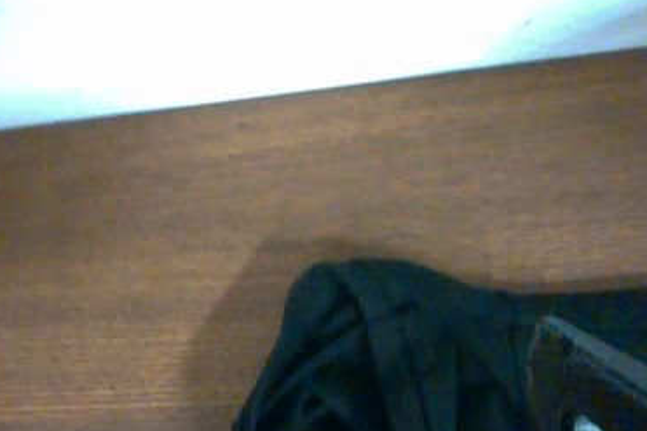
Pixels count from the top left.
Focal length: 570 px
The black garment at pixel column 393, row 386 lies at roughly 23.3 cm from the camera.
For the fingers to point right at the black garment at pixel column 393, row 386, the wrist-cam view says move down.
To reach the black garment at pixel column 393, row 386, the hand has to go right.
